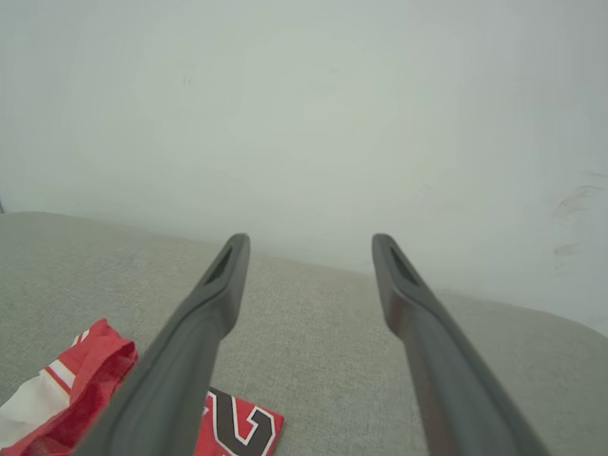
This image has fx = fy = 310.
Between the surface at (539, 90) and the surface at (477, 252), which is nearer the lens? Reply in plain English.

The nearer one is the surface at (539, 90).

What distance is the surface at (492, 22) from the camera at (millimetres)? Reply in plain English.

456 mm.

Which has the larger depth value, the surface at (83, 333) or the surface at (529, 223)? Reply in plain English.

The surface at (529, 223) is the farther one.

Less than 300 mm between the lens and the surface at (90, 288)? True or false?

false

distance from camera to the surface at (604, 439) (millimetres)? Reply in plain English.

Looks like 258 mm.

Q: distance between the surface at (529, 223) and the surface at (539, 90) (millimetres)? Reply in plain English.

Roughly 228 mm in a straight line.

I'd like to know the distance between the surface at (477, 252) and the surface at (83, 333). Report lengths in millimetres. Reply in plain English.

Just about 637 mm.

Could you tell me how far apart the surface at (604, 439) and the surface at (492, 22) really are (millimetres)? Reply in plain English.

I'd say 544 mm.

